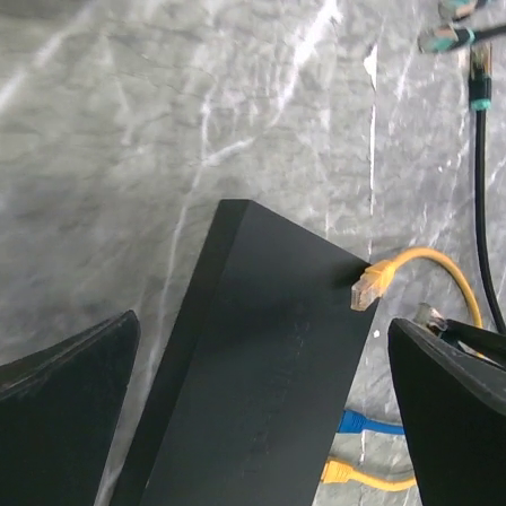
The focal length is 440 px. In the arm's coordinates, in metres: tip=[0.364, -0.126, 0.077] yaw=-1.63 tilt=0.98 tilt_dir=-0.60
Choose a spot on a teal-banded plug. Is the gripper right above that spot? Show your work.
Teal-banded plug: pixel (444, 38)
Going straight down, the gripper lands at: (205, 309)
Error right in the picture: about 0.178 m
Error up in the picture: about 0.157 m
Picture right, in the arm's axes = (cos(yaw), sin(yaw)) = (cos(-1.63), sin(-1.63)) = (-0.059, -0.998)
Picture up, in the arm's axes = (-sin(yaw), cos(yaw)) = (0.998, -0.059)
Move = error right * picture right + error up * picture up = 0.178 * (-0.059, -0.998) + 0.157 * (0.998, -0.059) = (0.146, -0.187) m
Target = tip + move = (0.364, -0.126) + (0.146, -0.187) = (0.510, -0.313) m
Length of the move = sqrt(0.146^2 + (-0.187)^2) = 0.237 m
Lined up (within 0.02 m)? 0.237 >= 0.02, so no
